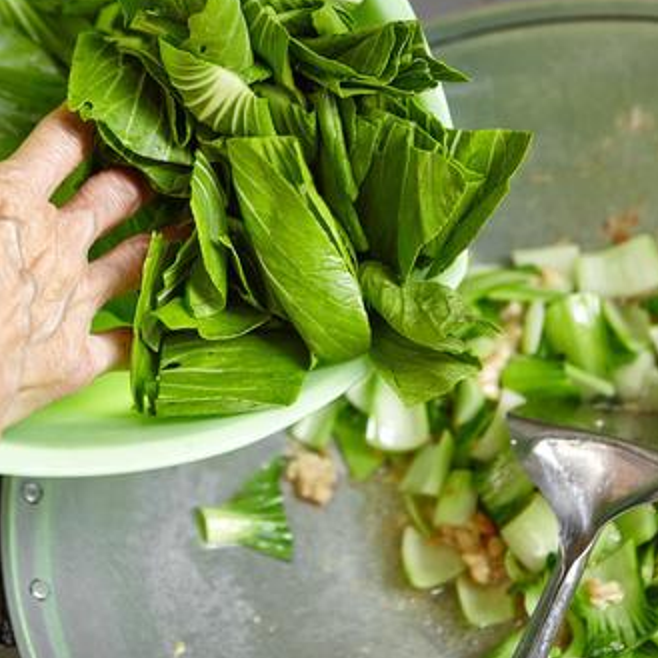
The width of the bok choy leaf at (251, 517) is 0.036 metres.
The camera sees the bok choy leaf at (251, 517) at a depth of 0.898 metres.
